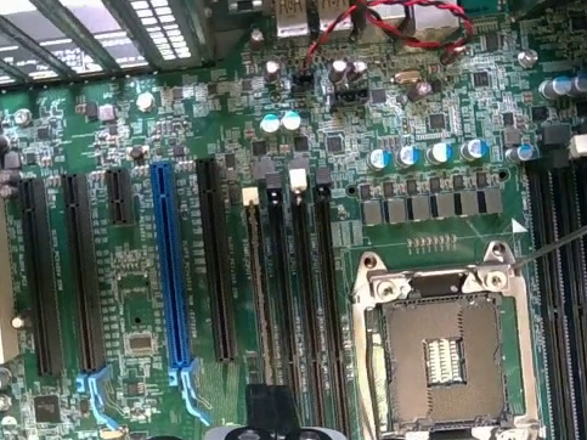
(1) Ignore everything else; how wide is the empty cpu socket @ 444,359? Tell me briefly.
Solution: I'd say 4.7 centimeters.
